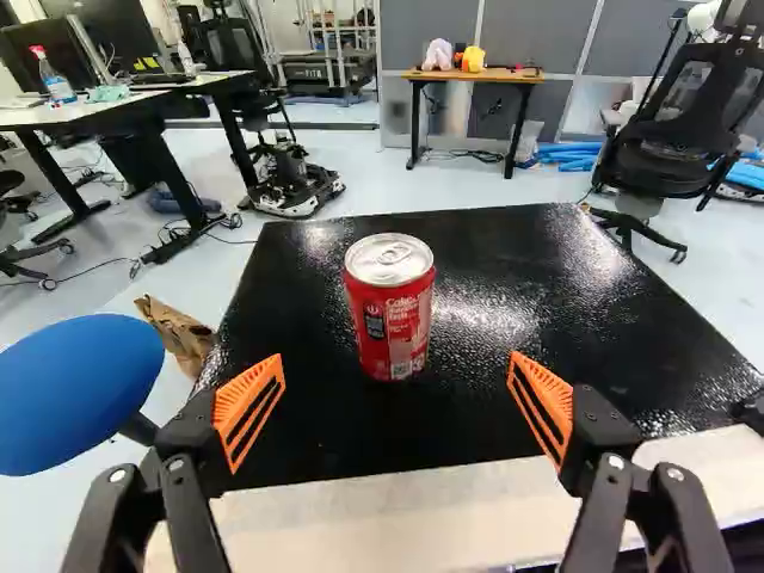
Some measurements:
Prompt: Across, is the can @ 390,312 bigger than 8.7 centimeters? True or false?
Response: false

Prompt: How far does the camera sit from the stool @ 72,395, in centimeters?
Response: Roughly 44.8 centimeters.

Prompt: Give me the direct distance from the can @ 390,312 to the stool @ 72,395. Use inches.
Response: They're about 23.9 inches apart.

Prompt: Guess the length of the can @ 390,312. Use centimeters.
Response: I'd put the can @ 390,312 at 11.3 centimeters.

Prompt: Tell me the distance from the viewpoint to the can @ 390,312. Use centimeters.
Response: It's about 17.4 centimeters away.

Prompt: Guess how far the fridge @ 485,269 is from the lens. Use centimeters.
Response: Depth: 32.7 centimeters.

